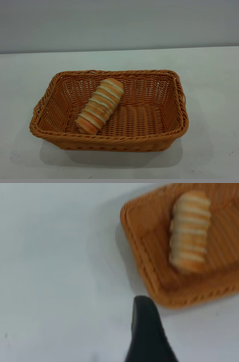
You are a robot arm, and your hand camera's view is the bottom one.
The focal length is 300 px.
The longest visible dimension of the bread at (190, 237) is 0.15 metres.
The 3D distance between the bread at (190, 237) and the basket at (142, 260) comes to 0.10 metres.
